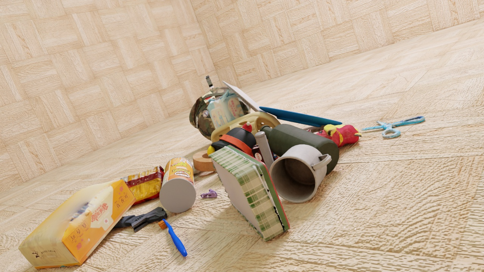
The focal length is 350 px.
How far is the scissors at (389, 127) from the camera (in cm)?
76.6
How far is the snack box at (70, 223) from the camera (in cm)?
74.0
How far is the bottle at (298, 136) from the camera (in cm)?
71.5
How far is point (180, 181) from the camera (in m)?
0.783
